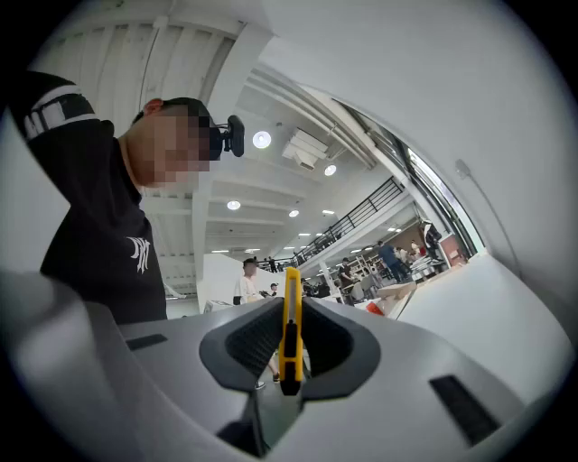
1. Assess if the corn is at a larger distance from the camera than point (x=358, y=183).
The camera can't see the corn from here.
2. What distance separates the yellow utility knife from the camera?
Depth: 0.09 metres.
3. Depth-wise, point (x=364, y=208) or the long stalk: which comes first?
I don't see the long stalk anywhere in the frame.
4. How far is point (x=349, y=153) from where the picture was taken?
4.12 metres, roughly.
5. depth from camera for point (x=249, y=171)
The depth is 3.69 metres.
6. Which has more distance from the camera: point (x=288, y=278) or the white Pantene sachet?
No white Pantene sachet in view, so I can't say.
